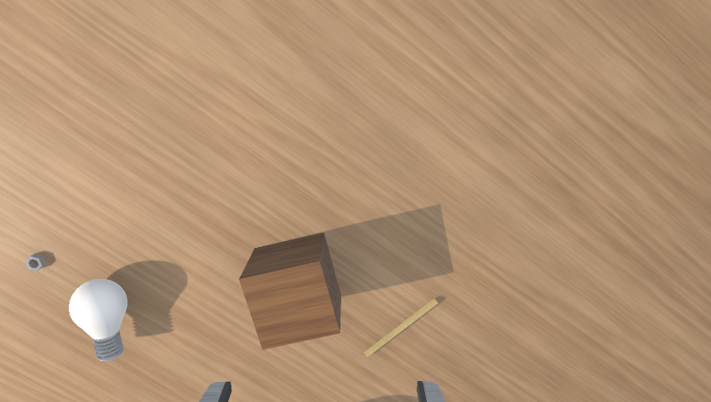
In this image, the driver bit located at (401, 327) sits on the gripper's right.
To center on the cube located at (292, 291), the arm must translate left.
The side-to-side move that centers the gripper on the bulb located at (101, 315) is 0.149 metres left.
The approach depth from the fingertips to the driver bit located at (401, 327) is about 0.161 metres.
